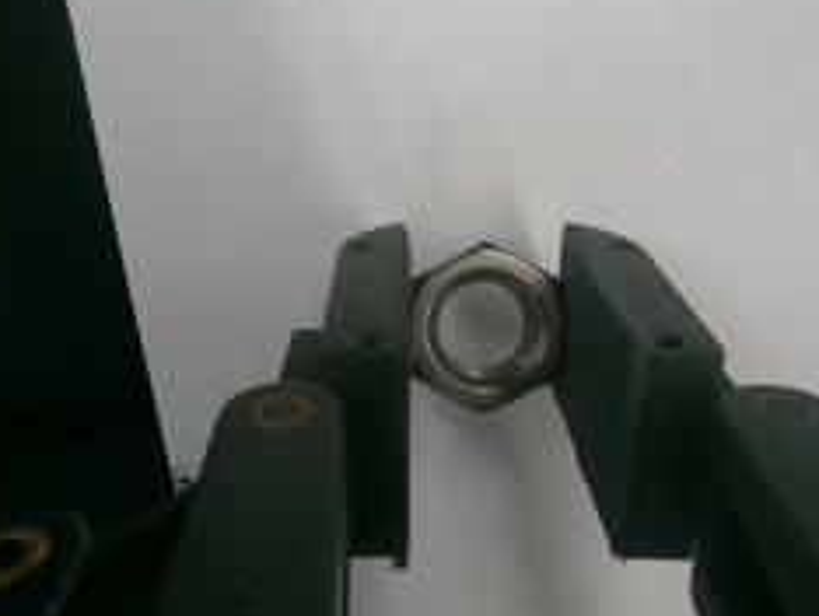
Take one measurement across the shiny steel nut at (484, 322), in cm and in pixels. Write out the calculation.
Physical size: about 2.0 cm
Edges: (484, 246), (484, 411)
Apparent size = 411 - 246 = 165 px
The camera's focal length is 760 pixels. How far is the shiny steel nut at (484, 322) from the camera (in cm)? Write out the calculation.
Depth = focal length * physical size / apparent size = 760 * 2.0 / 165 = 9.2 cm
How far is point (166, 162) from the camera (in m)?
0.13
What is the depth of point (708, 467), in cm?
7.2
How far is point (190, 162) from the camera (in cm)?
12.7
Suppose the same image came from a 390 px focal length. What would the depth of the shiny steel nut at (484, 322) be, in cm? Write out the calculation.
Depth = focal length * physical size / apparent size = 390 * 2.0 / 165 = 4.7 cm
